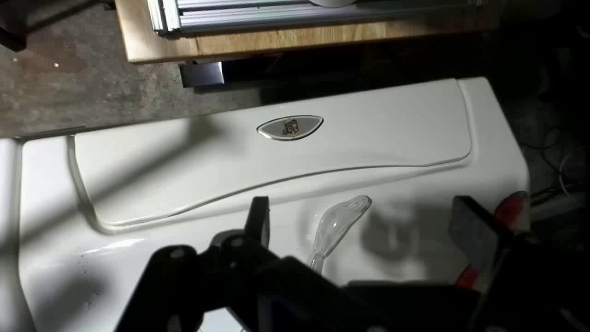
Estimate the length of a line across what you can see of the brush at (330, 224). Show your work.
Real size ~ 4.0 cm
Opposite edges: (321, 218), (344, 235)
Apparent size = sqrt((344 - 321)**2 + (235 - 218)**2) = 29 px
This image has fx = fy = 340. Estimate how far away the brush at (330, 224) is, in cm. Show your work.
Depth = focal length * real size / apparent size = 340 * 4.0 / 29 = 46.9 cm
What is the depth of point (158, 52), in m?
0.506
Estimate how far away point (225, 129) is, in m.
0.474
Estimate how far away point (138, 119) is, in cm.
125.5
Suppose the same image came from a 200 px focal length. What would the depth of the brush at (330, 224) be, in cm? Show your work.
Depth = focal length * real size / apparent size = 200 * 4.0 / 29 = 27.6 cm
